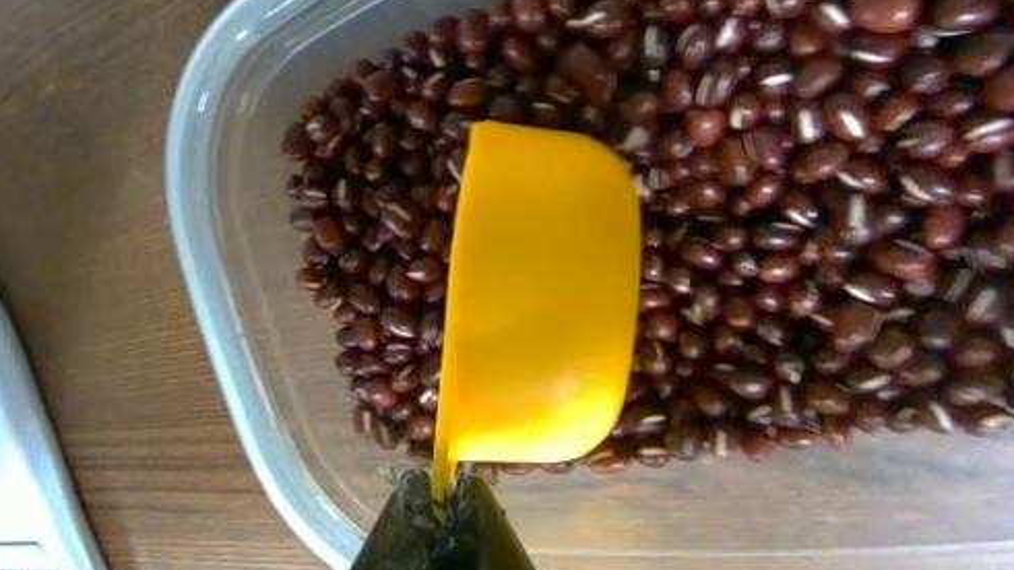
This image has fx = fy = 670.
The yellow scoop at (548, 224) — real length in meters? Round it. Tell me briefly.
Looks like 0.05 metres.
How far is the yellow scoop at (548, 224) from me, looking through this camera in meters? Round it. Tell me briefly.
Looks like 0.10 metres.
